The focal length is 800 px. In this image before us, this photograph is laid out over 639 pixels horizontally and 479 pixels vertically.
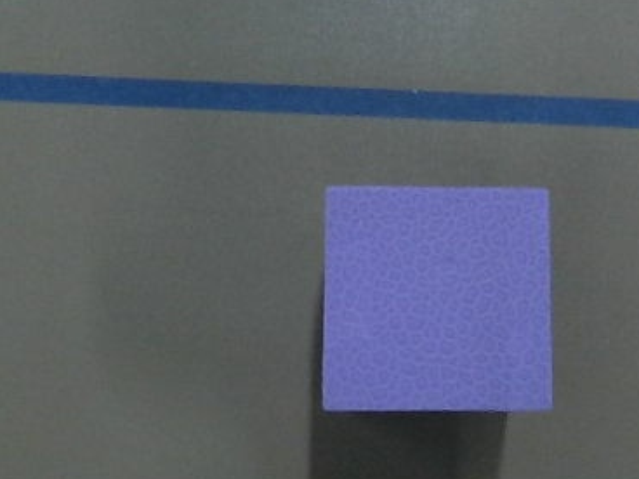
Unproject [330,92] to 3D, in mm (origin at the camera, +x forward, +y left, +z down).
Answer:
(283, -4, -51)

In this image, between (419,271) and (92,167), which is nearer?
(419,271)

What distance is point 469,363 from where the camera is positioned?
8.21 inches

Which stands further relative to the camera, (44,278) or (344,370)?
(44,278)

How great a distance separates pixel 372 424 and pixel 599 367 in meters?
0.08

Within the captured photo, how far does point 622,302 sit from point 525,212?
0.08 m

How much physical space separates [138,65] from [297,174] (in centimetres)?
6.8

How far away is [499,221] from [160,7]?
0.15 meters

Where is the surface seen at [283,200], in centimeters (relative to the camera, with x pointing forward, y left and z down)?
(27.8, 1.2, -1.3)

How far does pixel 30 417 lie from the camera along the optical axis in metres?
0.27

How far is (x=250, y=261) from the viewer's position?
275mm

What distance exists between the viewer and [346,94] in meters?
0.28

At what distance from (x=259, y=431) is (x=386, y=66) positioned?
0.13m

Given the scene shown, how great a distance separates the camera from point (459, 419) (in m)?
0.27

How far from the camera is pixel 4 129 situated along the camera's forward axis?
28.5 centimetres

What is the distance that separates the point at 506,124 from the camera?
0.917 feet

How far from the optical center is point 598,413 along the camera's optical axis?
0.867ft

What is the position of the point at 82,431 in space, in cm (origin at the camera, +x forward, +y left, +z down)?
(26.9, 7.9, 6.5)

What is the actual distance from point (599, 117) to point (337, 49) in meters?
0.10

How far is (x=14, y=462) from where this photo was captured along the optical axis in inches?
10.58
